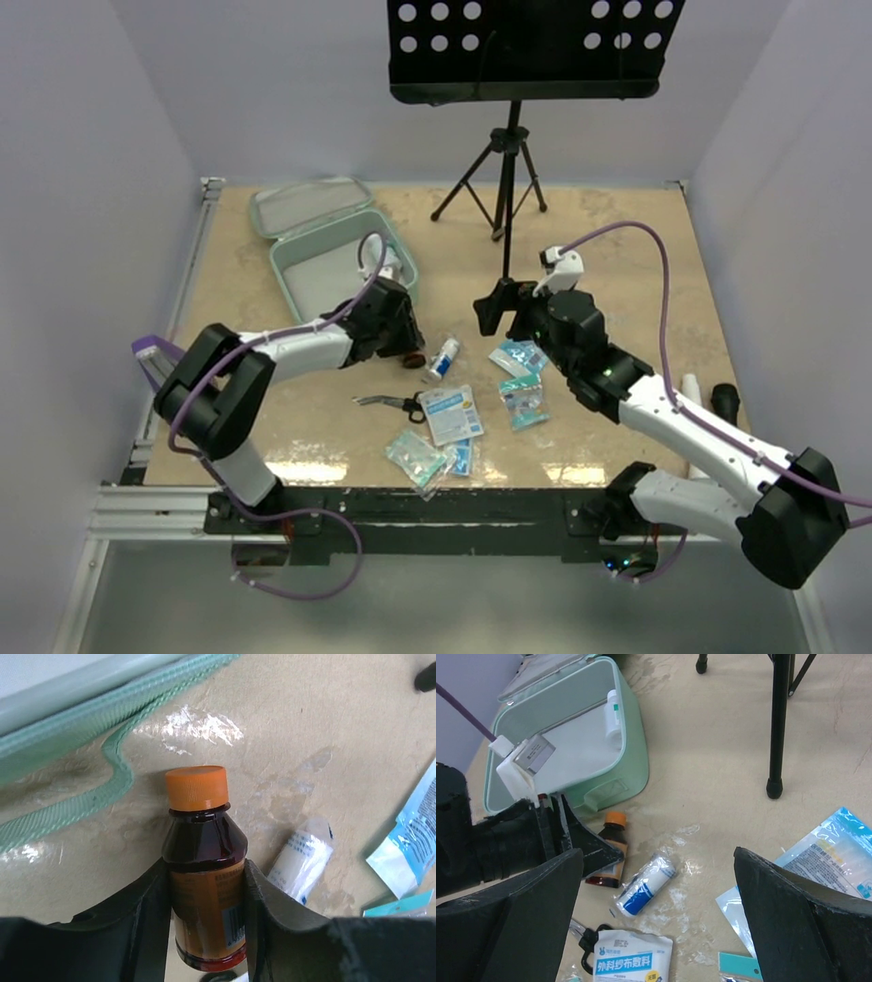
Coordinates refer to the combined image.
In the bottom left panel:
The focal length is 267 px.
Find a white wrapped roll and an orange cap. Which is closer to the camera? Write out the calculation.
White wrapped roll: at (300, 859), depth ≈ 16.6 cm
Orange cap: at (198, 789), depth ≈ 11.4 cm
Comparison: 11.4 < 16.6
Answer: orange cap
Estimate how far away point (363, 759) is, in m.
0.20
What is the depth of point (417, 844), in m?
0.23
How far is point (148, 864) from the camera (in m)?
0.15
